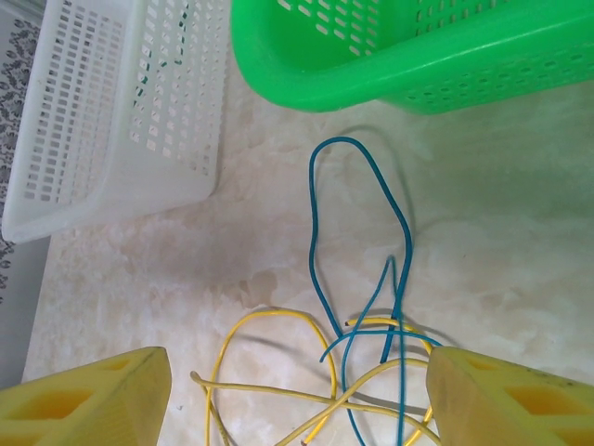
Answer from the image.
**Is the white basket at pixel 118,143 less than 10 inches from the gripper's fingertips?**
Yes

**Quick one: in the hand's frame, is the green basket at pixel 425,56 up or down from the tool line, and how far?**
Up by 2.8 inches

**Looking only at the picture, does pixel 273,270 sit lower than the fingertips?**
No

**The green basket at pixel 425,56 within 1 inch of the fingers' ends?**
No

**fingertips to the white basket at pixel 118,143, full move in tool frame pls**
Left by 4.1 inches, then up by 0.9 inches, then forward by 5.7 inches

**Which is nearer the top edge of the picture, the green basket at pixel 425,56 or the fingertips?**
The green basket at pixel 425,56

